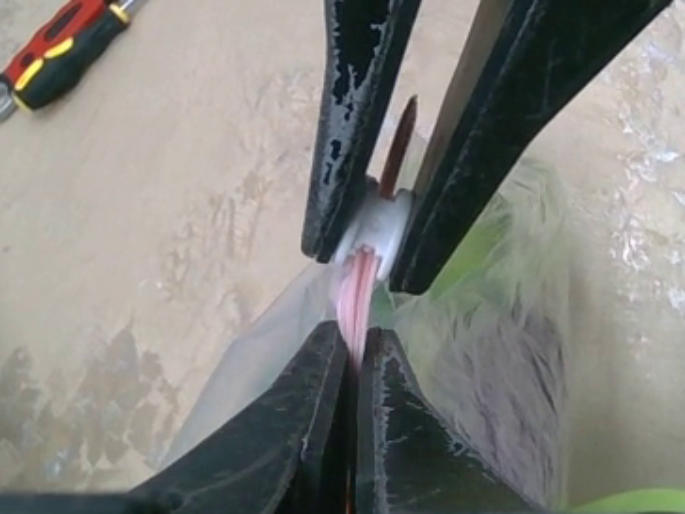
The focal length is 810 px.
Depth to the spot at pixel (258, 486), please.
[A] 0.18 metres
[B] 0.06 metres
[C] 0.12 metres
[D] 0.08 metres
D
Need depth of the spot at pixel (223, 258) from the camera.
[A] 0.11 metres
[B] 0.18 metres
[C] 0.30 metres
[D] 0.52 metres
D
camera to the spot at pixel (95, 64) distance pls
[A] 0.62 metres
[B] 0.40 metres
A
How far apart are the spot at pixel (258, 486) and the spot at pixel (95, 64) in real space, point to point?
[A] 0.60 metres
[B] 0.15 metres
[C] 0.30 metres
A
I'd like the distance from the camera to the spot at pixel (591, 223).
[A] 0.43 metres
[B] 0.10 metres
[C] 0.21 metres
A
